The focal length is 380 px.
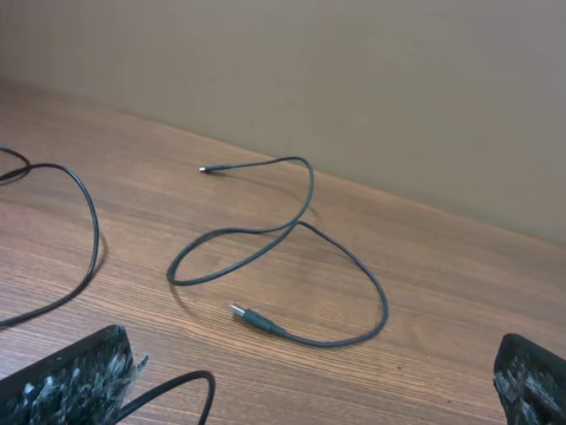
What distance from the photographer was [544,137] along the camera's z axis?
551 millimetres

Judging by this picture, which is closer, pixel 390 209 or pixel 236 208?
pixel 236 208

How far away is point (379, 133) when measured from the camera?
1.951ft

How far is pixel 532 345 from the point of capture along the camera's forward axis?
0.08m

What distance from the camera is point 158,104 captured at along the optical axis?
2.076ft

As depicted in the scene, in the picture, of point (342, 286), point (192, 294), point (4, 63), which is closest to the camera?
point (192, 294)

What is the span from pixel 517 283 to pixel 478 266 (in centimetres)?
5.4

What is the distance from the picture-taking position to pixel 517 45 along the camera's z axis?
19.74 inches

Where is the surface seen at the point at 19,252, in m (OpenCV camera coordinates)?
(-0.217, 0.033, 0.336)

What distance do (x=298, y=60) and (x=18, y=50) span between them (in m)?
0.44

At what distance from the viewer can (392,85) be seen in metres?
0.56

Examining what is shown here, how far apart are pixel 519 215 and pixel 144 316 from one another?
60.3 centimetres

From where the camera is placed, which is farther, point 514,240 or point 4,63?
point 4,63

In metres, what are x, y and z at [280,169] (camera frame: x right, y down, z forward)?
(-0.003, -0.067, 0.597)

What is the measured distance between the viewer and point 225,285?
0.36 meters

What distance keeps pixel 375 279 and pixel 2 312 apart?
0.33m

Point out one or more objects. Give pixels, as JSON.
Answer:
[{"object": "separate cables", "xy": [250, 315]}]

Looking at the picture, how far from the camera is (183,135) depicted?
61.6 centimetres
